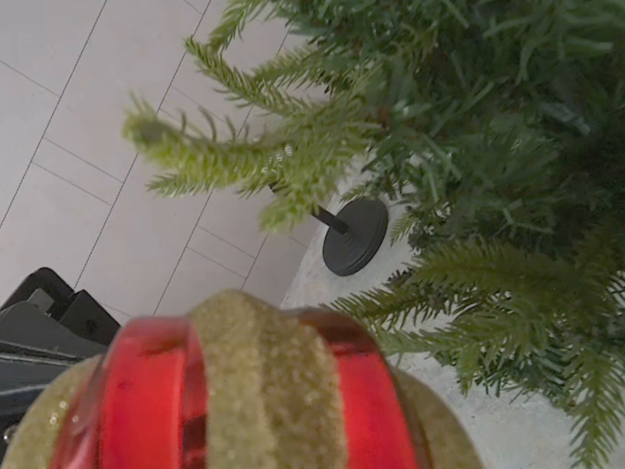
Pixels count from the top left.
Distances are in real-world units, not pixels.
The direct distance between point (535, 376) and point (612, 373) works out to 3.2 cm.
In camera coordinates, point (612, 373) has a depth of 20.5 cm.
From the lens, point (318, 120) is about 14.5 cm away.
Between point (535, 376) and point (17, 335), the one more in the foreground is point (17, 335).
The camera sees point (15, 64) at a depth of 65.5 cm.
